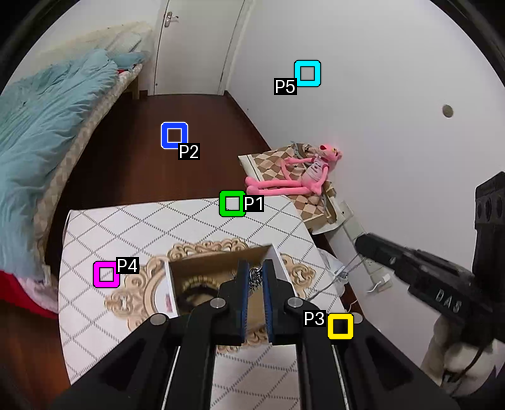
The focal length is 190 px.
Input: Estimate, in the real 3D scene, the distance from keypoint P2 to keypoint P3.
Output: 1.526 meters
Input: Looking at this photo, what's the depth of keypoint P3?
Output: 0.067 meters
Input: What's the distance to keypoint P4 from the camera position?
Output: 0.262 meters
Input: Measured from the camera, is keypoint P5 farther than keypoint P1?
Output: Yep
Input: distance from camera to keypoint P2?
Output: 1.296 meters
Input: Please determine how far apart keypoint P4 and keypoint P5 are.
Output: 1.223 meters
